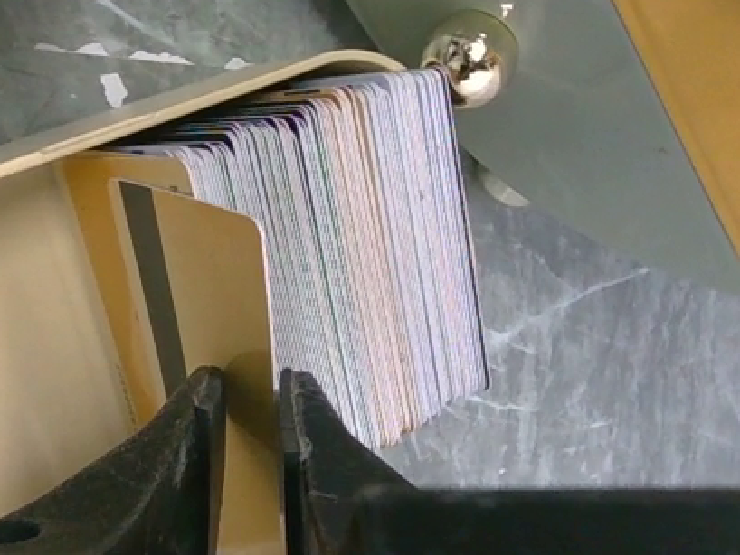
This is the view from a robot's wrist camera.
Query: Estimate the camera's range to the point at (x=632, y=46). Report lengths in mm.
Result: around 170 mm
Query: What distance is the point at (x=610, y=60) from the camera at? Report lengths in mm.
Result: around 178 mm
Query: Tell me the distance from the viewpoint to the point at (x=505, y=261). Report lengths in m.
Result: around 0.304 m
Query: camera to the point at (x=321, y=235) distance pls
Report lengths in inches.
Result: around 6.7 in
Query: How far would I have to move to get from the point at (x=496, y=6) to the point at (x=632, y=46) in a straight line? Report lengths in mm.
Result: around 31 mm
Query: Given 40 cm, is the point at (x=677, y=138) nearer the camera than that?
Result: yes
